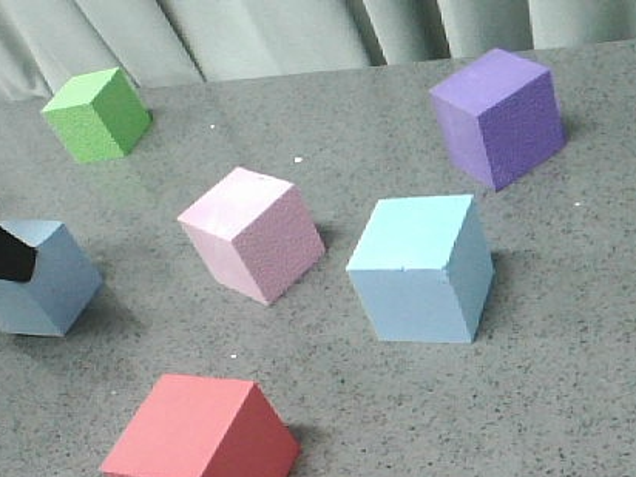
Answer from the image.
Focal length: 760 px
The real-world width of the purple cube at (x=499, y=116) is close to 81 mm.
